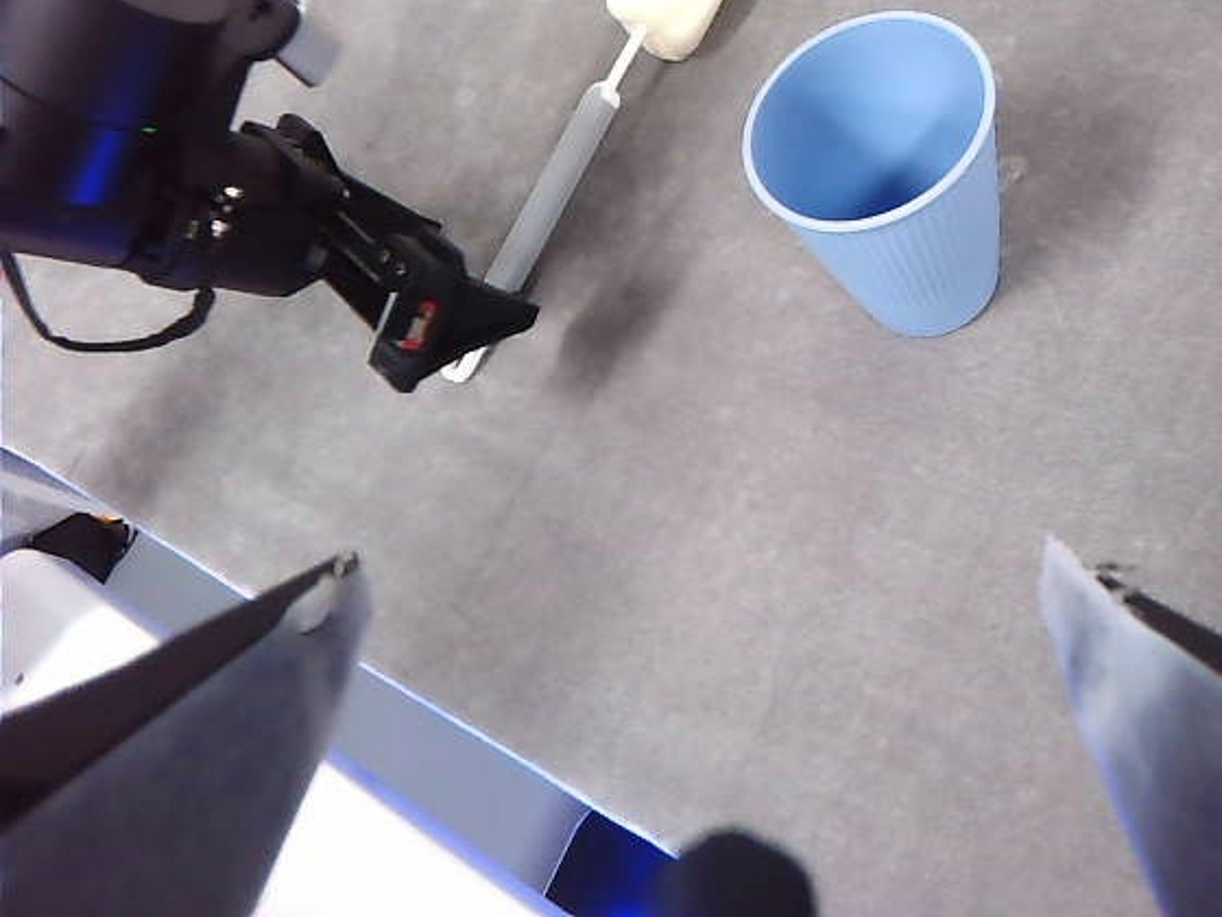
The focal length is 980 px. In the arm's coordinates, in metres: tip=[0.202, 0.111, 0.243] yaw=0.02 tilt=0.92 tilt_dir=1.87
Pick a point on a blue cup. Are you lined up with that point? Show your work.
Blue cup: pixel (869, 129)
Going straight down, the gripper lands at: (951, 790)
Gap right in the picture ≈ 0.004 m
Gap up in the picture ≈ 0.221 m
Picture right, in the arm's axes = (cos(yaw), sin(yaw)) = (cos(0.02), sin(0.02)) = (1.000, 0.020)
Picture up, in the arm's axes = (-sin(yaw), cos(yaw)) = (-0.020, 1.000)
Move = gap right * picture right + gap up * picture up = 0.004 * (1.000, 0.020) + 0.221 * (-0.020, 1.000) = (0.000, 0.221) m
New position = tip + move = (0.202, 0.111) + (0.000, 0.221) = (0.202, 0.332) m
Distance to move = sqrt(0.000^2 + 0.221^2) = 0.221 m
Lined up (within 0.02 m)? 0.221 >= 0.02, so no
